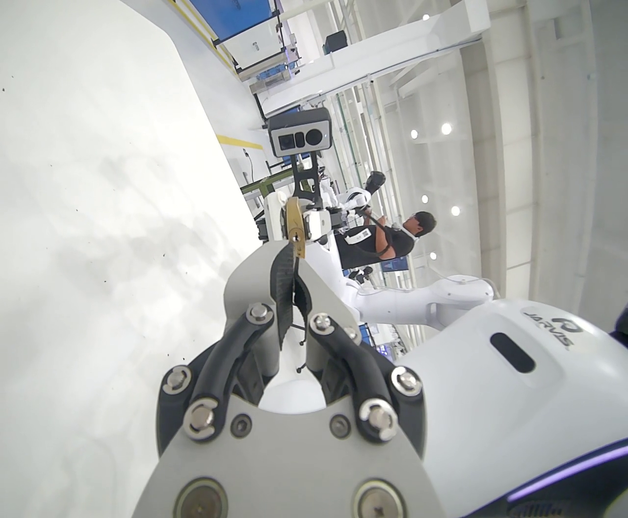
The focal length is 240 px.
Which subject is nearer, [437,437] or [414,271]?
[437,437]

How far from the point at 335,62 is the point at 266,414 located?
16.300 ft

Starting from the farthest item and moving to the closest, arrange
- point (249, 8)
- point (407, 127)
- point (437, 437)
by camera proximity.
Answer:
point (407, 127) → point (249, 8) → point (437, 437)

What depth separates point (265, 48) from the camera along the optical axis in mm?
3990

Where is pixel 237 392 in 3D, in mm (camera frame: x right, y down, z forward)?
(-19, 43, 76)

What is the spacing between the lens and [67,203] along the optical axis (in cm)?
20.6

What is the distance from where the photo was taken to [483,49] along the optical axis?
2752 mm

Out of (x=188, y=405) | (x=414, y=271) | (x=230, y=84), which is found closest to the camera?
(x=188, y=405)

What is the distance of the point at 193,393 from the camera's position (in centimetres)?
6.6

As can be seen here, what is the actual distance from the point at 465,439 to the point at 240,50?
5.335m

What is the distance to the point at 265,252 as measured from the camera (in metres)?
0.112

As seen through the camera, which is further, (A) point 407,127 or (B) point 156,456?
(A) point 407,127

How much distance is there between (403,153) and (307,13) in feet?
11.362

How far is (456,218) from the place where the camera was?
4.561 meters

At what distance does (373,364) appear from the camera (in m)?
0.074

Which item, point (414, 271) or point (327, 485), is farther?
point (414, 271)

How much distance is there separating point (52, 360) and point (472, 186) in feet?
16.781

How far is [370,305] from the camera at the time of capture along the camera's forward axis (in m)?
0.590

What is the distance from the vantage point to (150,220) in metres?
0.308

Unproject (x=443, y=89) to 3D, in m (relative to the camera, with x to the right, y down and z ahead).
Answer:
(2.391, -2.809, 3.627)

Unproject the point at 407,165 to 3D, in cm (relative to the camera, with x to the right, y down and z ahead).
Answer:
(241.7, -209.2, 501.6)

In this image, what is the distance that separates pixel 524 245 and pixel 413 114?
305.8cm

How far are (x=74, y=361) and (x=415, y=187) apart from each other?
5950 millimetres
